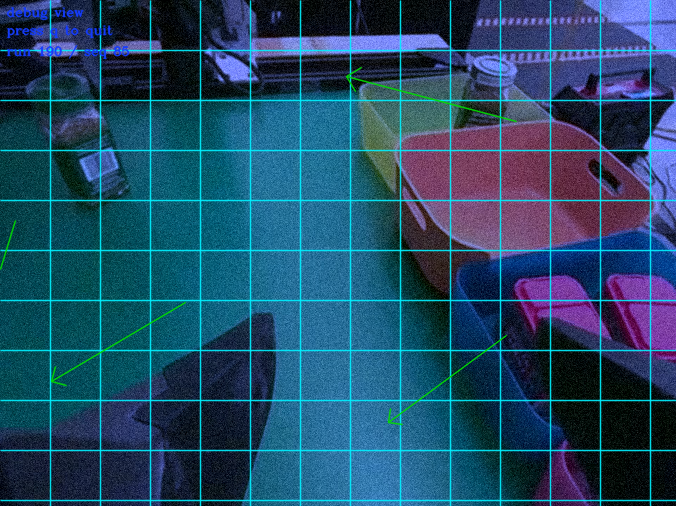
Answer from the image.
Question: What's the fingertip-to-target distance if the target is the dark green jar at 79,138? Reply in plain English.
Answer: 38.6 cm in a straight line.

